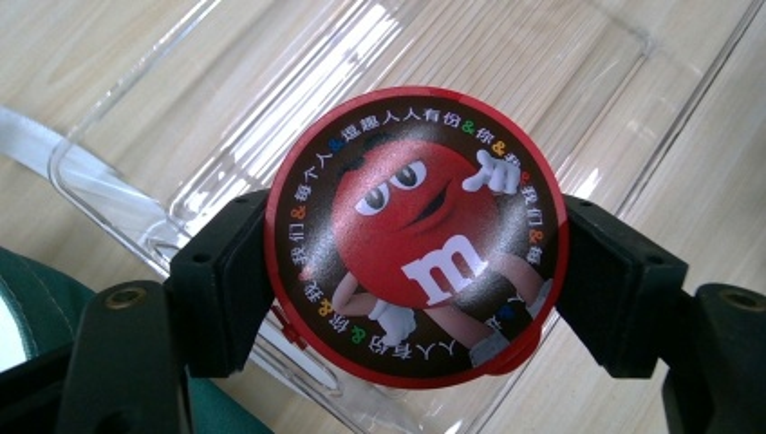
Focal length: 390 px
1. Check whether the round red candy tin measures more than 4 centimetres from side to side. Format: JSON
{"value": true}
